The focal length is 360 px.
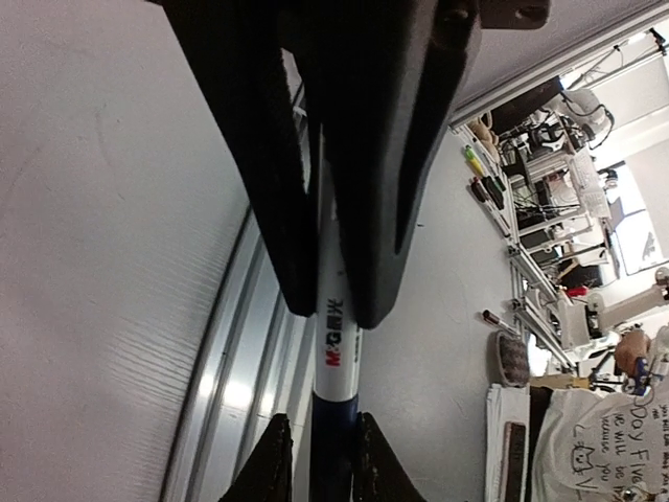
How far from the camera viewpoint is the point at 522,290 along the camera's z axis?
25.79 inches

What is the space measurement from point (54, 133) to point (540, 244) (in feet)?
7.49

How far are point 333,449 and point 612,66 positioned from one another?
11.915 feet

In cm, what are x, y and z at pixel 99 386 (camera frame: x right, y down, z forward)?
(-13.8, 8.7, 17.6)

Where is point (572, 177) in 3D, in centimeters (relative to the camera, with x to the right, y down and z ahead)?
(121.2, -33.0, 144.0)

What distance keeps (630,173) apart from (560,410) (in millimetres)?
3953

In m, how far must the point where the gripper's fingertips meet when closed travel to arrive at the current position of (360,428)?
0.02

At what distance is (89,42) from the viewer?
228 millimetres

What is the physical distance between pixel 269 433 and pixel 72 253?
0.19 metres

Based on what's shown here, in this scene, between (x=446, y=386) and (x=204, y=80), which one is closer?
(x=204, y=80)

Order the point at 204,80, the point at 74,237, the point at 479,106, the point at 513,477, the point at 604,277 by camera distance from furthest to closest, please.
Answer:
the point at 604,277 > the point at 479,106 > the point at 513,477 > the point at 74,237 > the point at 204,80

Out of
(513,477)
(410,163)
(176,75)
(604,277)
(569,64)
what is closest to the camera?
(410,163)

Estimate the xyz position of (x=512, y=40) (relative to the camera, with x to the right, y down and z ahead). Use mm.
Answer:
(327, -357, 493)

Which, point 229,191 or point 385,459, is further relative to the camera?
point 229,191

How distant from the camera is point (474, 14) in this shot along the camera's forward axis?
64mm

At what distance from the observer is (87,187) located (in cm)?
20.6

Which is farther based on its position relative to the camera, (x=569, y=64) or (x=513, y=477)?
(x=569, y=64)

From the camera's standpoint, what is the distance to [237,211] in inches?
11.23

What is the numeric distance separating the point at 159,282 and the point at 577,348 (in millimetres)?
911

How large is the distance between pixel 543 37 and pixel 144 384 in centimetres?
72.3

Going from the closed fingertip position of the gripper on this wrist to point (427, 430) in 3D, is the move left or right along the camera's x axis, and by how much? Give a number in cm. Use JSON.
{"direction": "right", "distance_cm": 10.9}

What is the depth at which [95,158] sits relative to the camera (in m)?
0.21

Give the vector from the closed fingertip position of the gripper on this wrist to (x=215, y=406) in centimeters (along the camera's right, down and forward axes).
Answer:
(-7.3, 5.5, 11.9)

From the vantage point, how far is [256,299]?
0.26 meters

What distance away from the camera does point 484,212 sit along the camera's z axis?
2.027ft

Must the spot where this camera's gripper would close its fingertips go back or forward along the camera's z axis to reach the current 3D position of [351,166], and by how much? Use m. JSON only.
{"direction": "back", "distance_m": 0.043}

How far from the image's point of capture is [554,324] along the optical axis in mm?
699
